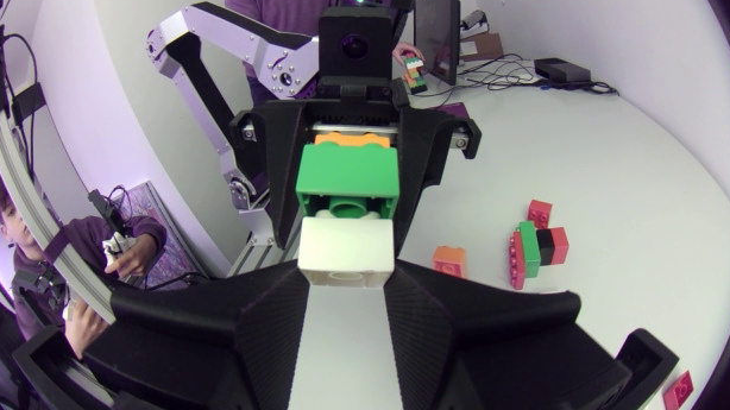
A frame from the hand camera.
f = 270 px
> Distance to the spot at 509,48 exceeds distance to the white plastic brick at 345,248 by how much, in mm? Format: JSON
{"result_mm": 1388}
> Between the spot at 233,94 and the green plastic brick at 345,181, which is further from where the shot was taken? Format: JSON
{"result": "spot at 233,94"}
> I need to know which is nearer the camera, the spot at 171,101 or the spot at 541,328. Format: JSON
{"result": "spot at 541,328"}
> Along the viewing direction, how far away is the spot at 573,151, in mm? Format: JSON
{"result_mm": 400}
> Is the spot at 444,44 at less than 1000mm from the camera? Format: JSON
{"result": true}
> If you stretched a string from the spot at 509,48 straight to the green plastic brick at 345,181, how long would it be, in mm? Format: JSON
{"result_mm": 2056}
